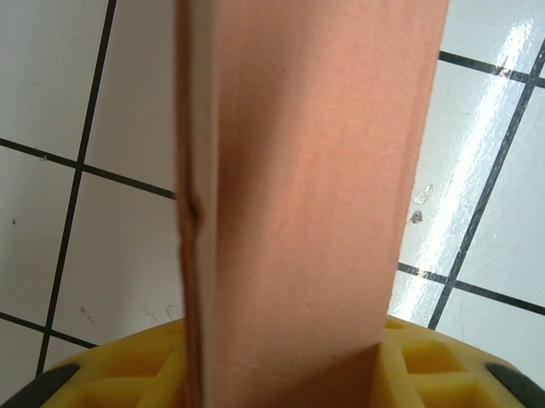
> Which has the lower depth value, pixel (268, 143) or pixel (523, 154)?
Pixel (268, 143)
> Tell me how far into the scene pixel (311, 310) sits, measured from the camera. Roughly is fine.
About 0.07 metres
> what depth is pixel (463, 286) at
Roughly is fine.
About 0.17 metres
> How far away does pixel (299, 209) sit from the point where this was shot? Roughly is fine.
About 0.06 metres
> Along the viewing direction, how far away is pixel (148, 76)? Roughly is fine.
About 0.17 metres
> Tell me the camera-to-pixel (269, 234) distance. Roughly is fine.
About 0.06 metres
